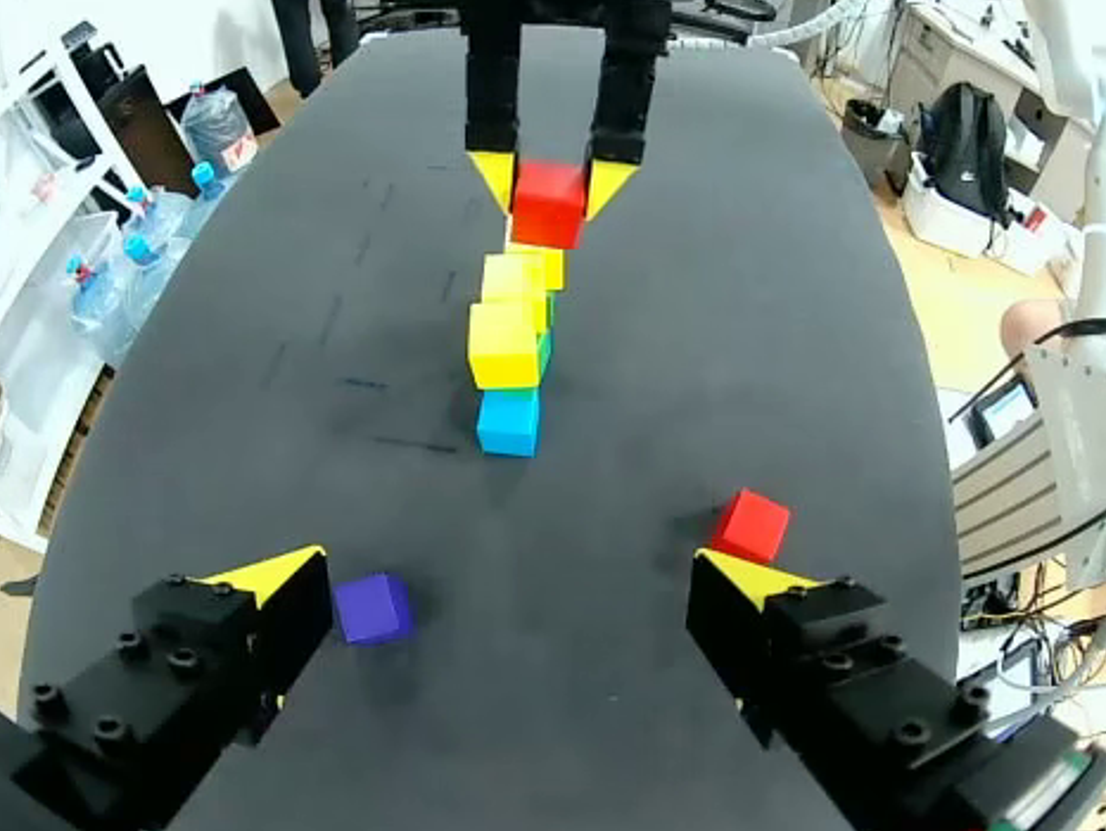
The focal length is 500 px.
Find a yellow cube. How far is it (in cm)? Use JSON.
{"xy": [501, 340], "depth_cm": 22.3}
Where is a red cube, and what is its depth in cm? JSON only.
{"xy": [751, 530], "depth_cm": 22.3}
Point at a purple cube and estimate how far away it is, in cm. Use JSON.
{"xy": [371, 601], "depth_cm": 22.4}
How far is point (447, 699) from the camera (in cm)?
22.0
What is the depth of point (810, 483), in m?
0.258
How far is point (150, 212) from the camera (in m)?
1.137
